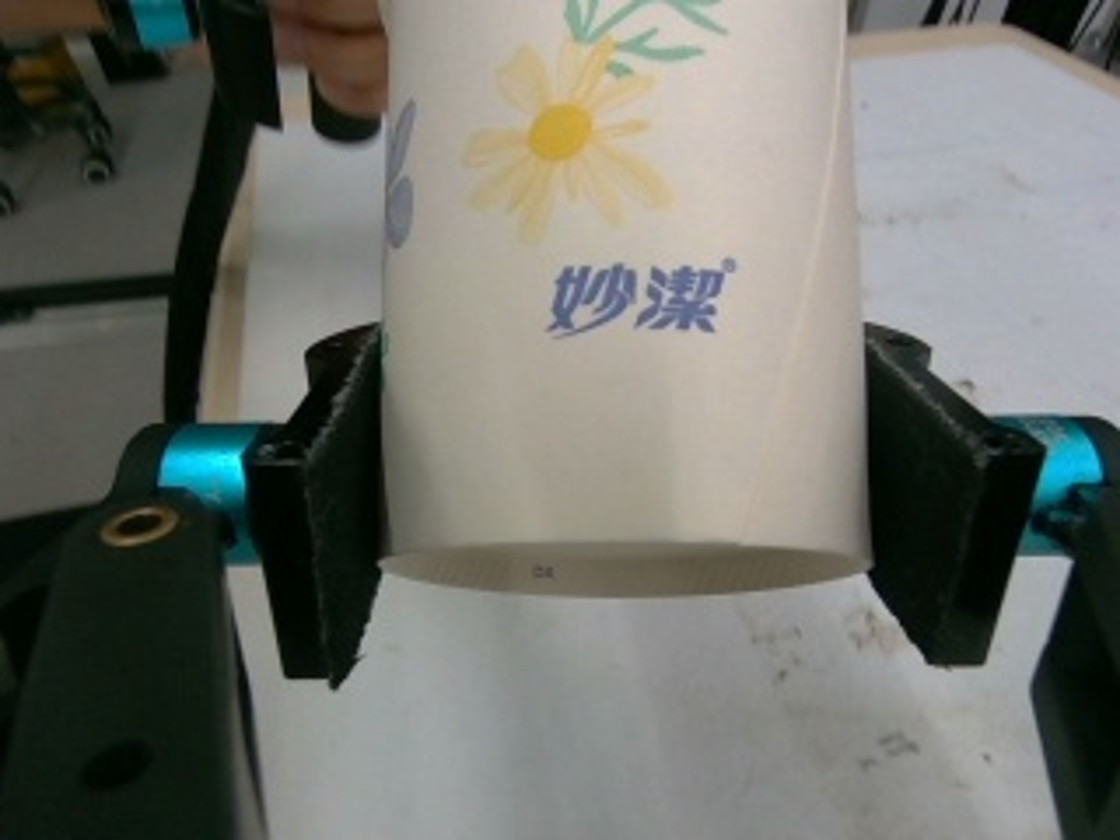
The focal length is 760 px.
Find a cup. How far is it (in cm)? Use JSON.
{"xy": [621, 299], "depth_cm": 7.6}
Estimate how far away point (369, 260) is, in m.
0.341
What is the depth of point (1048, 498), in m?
0.077
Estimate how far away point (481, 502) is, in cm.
7.7
